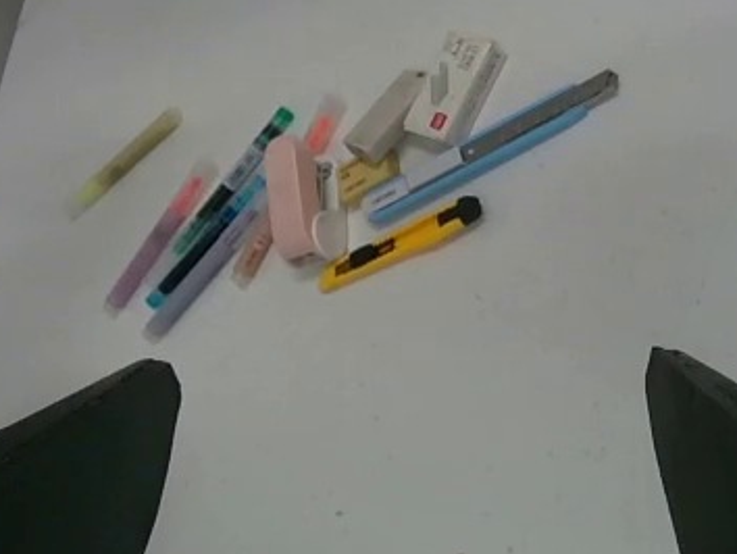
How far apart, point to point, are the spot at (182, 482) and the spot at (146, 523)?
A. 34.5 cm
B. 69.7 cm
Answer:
A
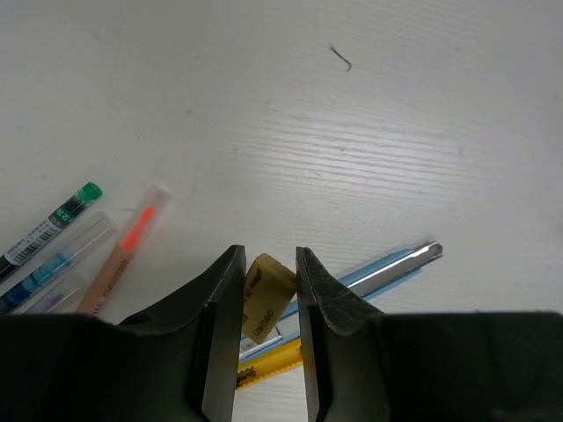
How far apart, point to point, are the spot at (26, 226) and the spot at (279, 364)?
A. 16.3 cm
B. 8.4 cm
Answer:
A
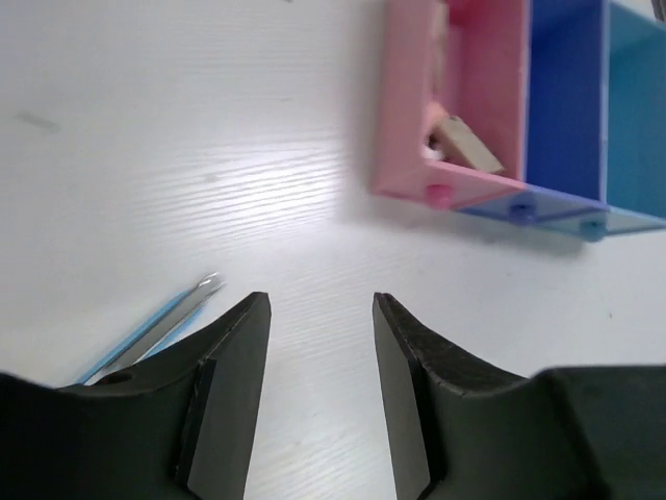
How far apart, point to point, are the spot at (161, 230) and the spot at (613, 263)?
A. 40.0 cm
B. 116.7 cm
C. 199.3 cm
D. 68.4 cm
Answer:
A
